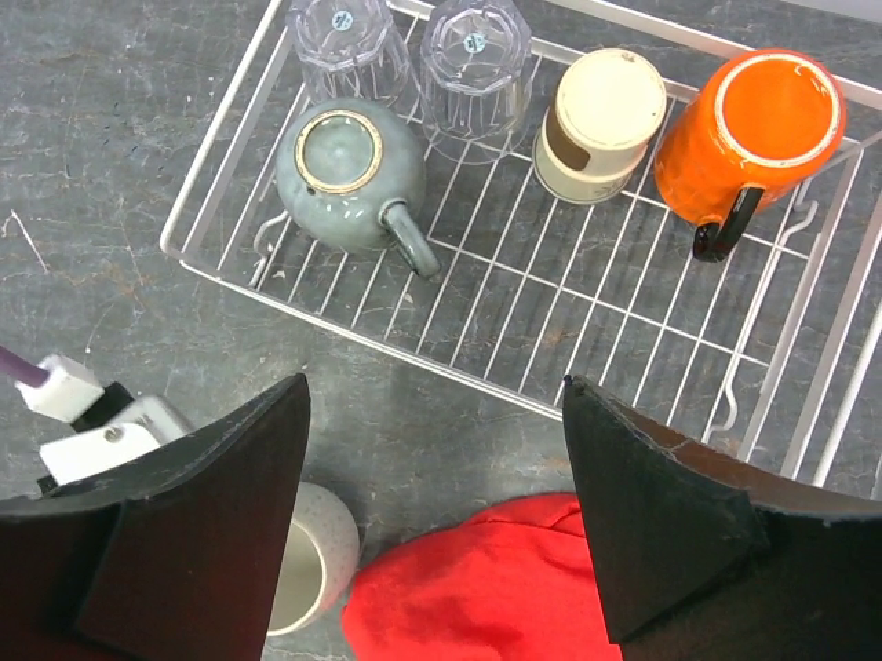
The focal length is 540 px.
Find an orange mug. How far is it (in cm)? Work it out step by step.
Pixel: (761, 130)
Edges: (697, 97), (787, 191)
Span in pixels = sqrt((787 - 697)^2 + (191 - 97)^2) = 130 px
Physical span: about 7.8 cm
Depth = focal length * physical span / span in pixels = 540 * 7.8 / 130 = 32.4 cm
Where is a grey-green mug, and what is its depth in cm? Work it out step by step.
Pixel: (350, 168)
Edges: (338, 100), (362, 251)
Span in pixels = sqrt((362 - 338)^2 + (251 - 100)^2) = 153 px
Physical span: about 9.3 cm
Depth = focal length * physical span / span in pixels = 540 * 9.3 / 153 = 32.8 cm
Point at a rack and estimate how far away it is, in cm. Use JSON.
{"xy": [553, 288], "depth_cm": 43.9}
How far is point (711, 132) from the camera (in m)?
0.31
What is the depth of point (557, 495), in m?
0.42
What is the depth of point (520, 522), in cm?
40.0
